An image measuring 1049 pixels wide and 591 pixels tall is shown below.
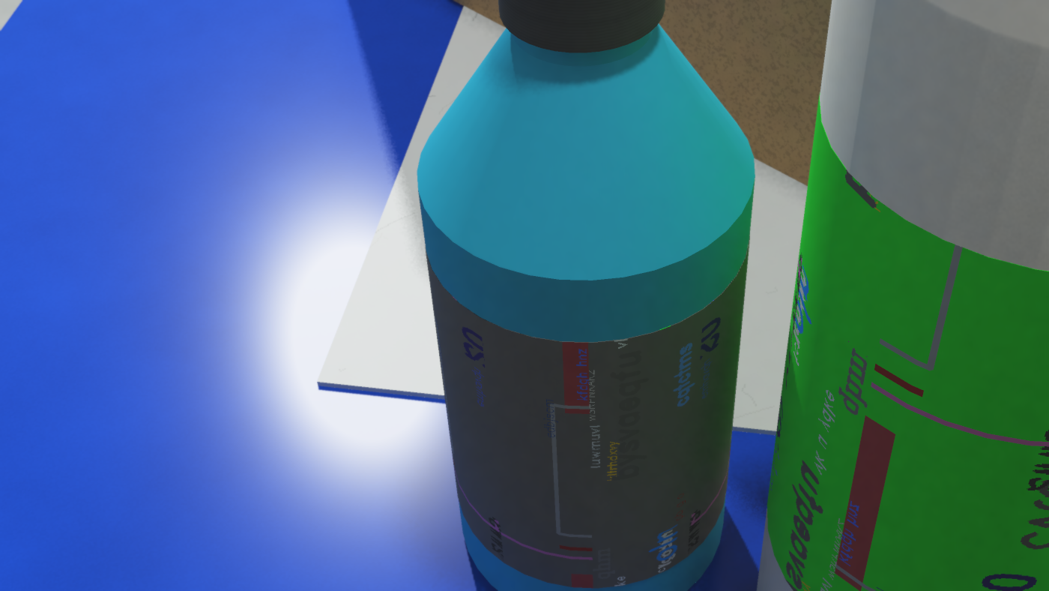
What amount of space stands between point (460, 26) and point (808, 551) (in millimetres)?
298

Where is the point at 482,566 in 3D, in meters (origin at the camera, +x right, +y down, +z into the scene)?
(-0.010, 0.067, 0.333)

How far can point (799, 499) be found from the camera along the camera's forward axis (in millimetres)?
266

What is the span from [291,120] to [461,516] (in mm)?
194

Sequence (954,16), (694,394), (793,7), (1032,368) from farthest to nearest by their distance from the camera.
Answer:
(793,7)
(694,394)
(1032,368)
(954,16)

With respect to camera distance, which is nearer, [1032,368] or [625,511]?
[1032,368]

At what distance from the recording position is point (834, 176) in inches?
8.48

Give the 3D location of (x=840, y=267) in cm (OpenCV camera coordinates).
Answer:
(5.2, -0.5, 22.2)

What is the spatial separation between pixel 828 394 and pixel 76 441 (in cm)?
22.5

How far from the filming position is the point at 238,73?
501 millimetres

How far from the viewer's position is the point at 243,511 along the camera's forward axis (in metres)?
0.356

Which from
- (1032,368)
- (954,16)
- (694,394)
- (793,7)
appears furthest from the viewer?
(793,7)

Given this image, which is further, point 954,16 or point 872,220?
point 872,220

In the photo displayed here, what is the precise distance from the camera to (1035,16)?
169 mm

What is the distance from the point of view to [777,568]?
0.291 meters

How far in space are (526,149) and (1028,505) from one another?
10.5cm

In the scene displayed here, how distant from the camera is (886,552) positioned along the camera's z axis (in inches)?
9.80

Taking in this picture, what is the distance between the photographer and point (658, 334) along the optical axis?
260 mm

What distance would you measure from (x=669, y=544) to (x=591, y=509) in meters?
0.027

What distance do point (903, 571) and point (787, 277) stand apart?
168 millimetres

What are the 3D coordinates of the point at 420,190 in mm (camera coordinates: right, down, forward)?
(-20, -21, 266)

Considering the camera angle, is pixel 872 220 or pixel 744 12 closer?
pixel 872 220

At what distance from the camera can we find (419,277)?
1.361ft
